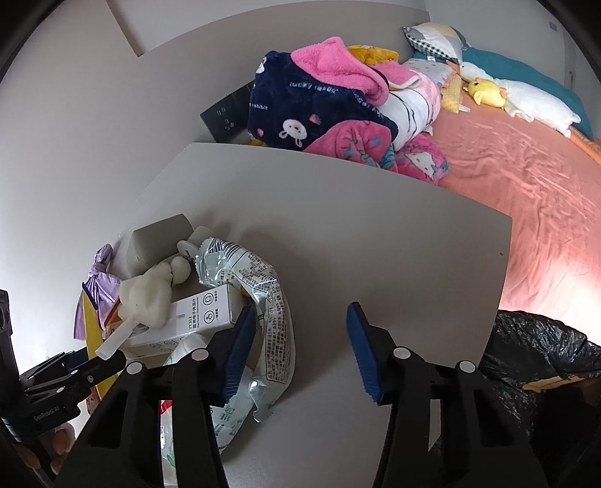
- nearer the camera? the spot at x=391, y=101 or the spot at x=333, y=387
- The spot at x=333, y=387.
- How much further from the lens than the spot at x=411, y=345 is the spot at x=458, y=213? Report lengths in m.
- 0.031 meters.
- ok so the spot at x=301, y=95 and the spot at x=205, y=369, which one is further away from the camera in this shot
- The spot at x=301, y=95.
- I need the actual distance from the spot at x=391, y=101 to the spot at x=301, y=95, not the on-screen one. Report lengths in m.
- 0.222 meters.
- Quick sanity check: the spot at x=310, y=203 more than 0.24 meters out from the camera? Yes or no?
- No.
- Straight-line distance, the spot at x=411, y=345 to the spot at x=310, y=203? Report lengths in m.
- 0.134 meters.
